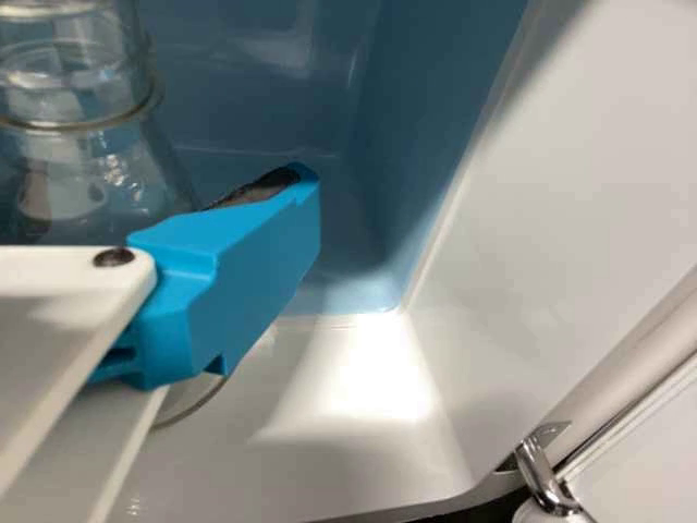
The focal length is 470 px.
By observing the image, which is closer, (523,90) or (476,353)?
(523,90)

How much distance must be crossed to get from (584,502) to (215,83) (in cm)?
24.9

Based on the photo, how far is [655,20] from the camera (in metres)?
0.098

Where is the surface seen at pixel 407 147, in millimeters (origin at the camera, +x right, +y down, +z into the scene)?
(29, -53, 218)

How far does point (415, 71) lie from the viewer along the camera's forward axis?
0.691ft

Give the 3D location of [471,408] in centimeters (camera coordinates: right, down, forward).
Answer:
(4.5, 5.2, 17.0)

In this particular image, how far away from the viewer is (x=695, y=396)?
0.355 feet

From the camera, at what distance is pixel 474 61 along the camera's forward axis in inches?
6.47

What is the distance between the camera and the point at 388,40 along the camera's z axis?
237 mm

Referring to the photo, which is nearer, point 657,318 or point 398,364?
point 657,318

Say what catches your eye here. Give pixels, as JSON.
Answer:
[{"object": "flask", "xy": [75, 119]}]

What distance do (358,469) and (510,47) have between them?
0.493 ft

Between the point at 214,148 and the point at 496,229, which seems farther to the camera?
the point at 214,148

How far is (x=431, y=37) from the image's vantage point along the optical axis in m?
0.195

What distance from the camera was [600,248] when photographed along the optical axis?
0.373 ft

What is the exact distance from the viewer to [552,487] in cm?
14.8

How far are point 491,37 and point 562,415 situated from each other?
0.119 metres

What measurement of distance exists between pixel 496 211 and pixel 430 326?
6.4 cm
